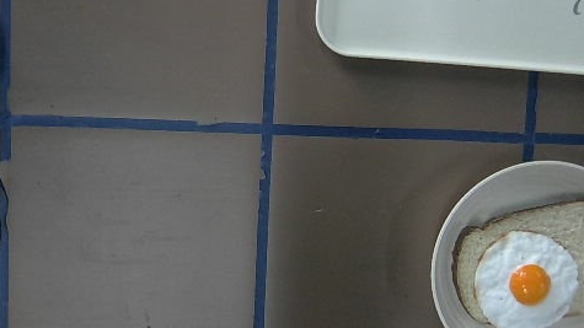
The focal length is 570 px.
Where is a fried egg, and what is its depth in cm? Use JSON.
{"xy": [525, 274], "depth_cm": 49.7}
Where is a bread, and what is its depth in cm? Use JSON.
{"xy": [572, 224], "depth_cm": 50.7}
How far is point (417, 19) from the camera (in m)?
0.51
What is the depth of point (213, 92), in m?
0.52
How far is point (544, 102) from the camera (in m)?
0.52
